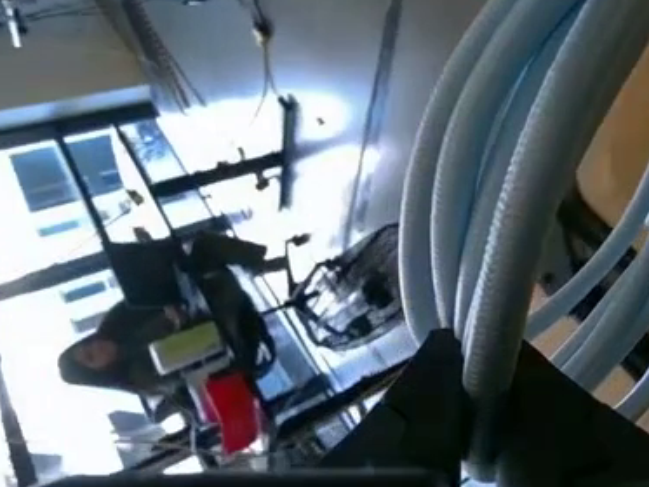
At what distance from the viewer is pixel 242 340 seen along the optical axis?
2740mm

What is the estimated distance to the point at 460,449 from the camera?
0.209 ft

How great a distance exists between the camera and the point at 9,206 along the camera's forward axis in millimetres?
4283

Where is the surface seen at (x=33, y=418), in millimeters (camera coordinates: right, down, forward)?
(-1514, 930, 3218)

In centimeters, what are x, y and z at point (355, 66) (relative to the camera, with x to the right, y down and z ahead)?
(13.0, -68.9, 224.2)

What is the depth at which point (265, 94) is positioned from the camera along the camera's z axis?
10.187 ft

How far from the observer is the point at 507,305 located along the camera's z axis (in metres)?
0.076

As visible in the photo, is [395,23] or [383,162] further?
[383,162]

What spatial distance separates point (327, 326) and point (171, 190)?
39.93 inches

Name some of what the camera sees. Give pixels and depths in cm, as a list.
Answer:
- silvery-white coil (472, 359): 8.0 cm

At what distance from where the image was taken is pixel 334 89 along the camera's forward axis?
2.451 meters

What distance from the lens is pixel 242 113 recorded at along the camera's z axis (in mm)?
3474

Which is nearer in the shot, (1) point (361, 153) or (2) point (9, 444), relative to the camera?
(1) point (361, 153)

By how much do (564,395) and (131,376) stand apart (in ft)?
8.156

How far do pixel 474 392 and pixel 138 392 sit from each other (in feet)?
8.243

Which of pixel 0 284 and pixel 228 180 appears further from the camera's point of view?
pixel 0 284

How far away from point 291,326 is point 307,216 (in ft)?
2.044

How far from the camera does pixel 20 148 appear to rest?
183.70 inches
